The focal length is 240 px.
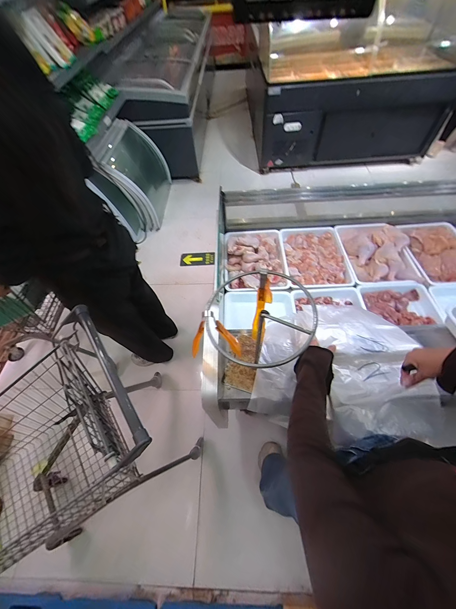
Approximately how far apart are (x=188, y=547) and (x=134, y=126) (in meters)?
2.981

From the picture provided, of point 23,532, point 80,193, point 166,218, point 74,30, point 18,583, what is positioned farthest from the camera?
point 166,218

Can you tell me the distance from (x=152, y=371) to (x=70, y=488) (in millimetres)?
657

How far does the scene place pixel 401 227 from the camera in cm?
125.2

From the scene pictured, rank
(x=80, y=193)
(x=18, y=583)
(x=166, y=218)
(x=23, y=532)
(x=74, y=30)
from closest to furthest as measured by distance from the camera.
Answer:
(x=80, y=193) < (x=23, y=532) < (x=18, y=583) < (x=74, y=30) < (x=166, y=218)

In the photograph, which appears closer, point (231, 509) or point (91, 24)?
point (231, 509)

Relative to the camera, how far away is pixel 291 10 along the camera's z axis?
375 mm

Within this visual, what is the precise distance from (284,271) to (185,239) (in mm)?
1269

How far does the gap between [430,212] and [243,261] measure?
1.050m

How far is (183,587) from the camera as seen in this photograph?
100.2 centimetres

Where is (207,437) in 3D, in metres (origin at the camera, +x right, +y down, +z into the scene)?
(-0.107, 0.710, 1.271)

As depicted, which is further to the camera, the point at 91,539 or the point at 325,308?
the point at 91,539

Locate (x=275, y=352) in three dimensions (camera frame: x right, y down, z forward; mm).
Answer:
(131, 133, 659)

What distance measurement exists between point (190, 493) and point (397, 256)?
150.7 cm

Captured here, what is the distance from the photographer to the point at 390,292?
107.2 cm

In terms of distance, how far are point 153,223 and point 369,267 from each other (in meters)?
1.807

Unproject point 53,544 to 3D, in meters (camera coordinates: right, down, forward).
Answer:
(-0.740, 1.013, 1.009)

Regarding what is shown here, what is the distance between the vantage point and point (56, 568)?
1.040 metres

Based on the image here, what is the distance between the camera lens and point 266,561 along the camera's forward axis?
1044 mm

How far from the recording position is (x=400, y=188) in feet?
3.778

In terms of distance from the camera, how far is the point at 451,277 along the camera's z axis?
110.3cm

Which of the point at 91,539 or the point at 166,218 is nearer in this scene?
the point at 91,539

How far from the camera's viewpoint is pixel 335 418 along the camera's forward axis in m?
0.558
